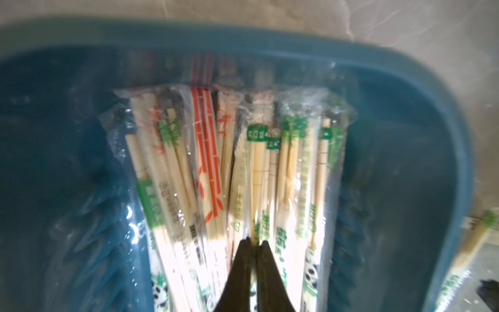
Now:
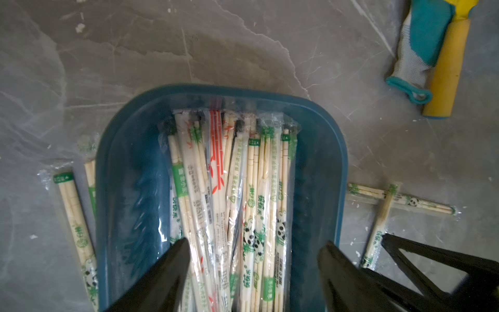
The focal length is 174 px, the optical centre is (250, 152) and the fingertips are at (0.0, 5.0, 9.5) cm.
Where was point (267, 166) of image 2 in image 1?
[292, 184]
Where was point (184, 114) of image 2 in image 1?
[146, 98]
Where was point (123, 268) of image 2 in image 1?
out of view
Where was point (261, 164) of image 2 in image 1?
[282, 180]
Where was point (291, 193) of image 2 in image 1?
[331, 219]
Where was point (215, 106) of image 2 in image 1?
[201, 80]
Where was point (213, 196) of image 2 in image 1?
[206, 227]
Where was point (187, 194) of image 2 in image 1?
[163, 223]
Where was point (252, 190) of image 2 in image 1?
[267, 219]
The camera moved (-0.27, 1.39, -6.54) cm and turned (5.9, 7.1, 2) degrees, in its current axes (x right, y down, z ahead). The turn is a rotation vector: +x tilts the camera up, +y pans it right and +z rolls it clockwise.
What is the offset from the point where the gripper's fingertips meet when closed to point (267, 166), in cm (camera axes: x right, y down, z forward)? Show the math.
In image 1: (292, 184)
Lens distortion: small
Without the rotation = (292, 184) rotated by (-5.9, -7.1, -2) degrees = (272, 201)
Shift in y = 201 - 166 = 35 px
Pixels from centre = 201 - 152 = 49 px
Depth = (focal length * move down - pixels from centre * move ahead) / shift = (174 * 1.39 - 49 * (-6.54)) / 35 = (241.86 - (-320.46)) / 35 = 562.32 / 35 = 16.1 cm
Right of the camera = (x - centre x) * depth / focal length = (267 - 250) * 16.1 / 174 = 1.6 cm
Down from the camera = (y - centre y) * depth / focal length = (166 - 152) * 16.1 / 174 = 1.3 cm
Offset = (right, down, depth) - fingertips = (1.6, 1.3, 16.1) - (0.0, 5.0, 9.5) = (1.6, -3.7, 6.6) cm
If I closed now, would that point be between the fingertips? no
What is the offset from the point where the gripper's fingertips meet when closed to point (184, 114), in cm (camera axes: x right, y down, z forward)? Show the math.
In image 1: (146, 98)
Lens distortion: small
Without the rotation = (146, 98) rotated by (-5.9, -7.1, -2) degrees = (116, 118)
Shift in x = 116 - 184 = -68 px
Pixels from centre = 116 - 250 = -134 px
Depth = (focal length * move right - pixels from centre * move ahead) / shift = (174 * (-0.27) - (-134) * (-6.54)) / (-68) = (-46.98 - 876.36) / (-68) = -923.34 / (-68) = 13.6 cm
Right of the camera ≈ -5.1 cm
Down from the camera ≈ -2.7 cm
Offset = (right, down, depth) - fingertips = (-5.1, -2.7, 13.6) - (0.0, 5.0, 9.5) = (-5.1, -7.7, 4.1) cm
If I closed now, would that point be between the fingertips? no
